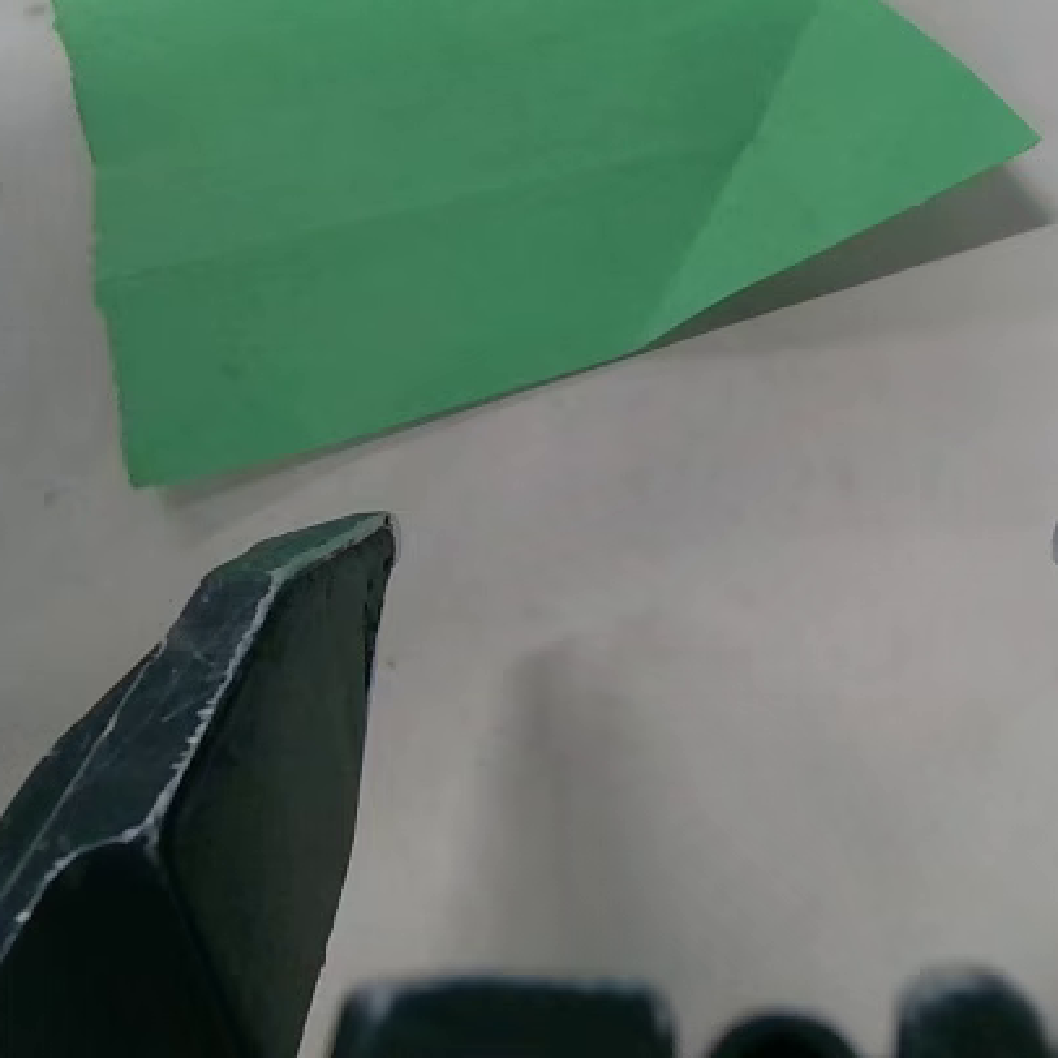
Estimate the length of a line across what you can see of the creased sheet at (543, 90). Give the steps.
Physical size ≈ 15.1 cm
Edge pixels: (95, 174), (910, 23)
Apparent size = √((910 − 95)² + (174 − 23)²) = 829 px
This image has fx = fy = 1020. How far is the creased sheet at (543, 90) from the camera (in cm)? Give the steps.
Depth = focal length × physical size / apparent size = 1020 × 15.1 / 829 = 18.6 cm
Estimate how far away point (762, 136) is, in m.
0.177
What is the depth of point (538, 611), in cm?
13.5
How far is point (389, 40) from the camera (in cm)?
19.5
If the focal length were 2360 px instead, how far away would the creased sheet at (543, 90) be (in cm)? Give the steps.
Depth = focal length × physical size / apparent size = 2360 × 15.1 / 829 = 43.0 cm
